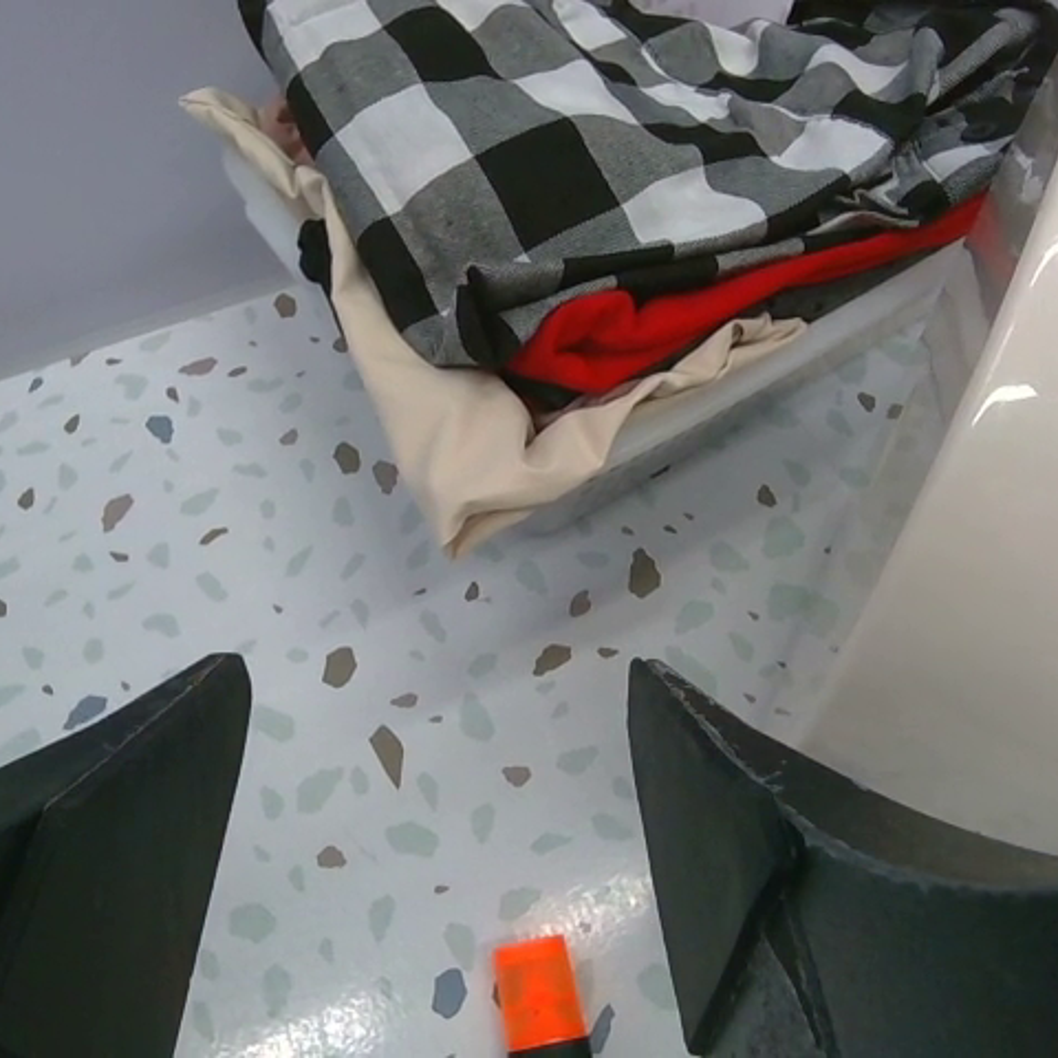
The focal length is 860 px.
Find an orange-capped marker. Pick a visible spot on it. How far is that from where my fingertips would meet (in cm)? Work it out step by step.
Where the fingertips would meet: at (436, 678), depth: about 14.8 cm
Orange-capped marker: at (545, 1026), depth: about 28.2 cm
Forward = object depth - fingertip depth = 28.2 - 14.8 = 13.4 cm
Right of the fingertips: about 2.9 cm
Down from the fingertips: about 13.8 cm
Total distance = sqrt(forward^2 + right^2 + down^2) = sqrt(13.4^2 + 2.9^2 + 13.8^2) = 19.5 cm
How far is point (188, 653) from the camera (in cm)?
37.8
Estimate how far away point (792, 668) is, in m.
0.360
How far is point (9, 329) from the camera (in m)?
0.481
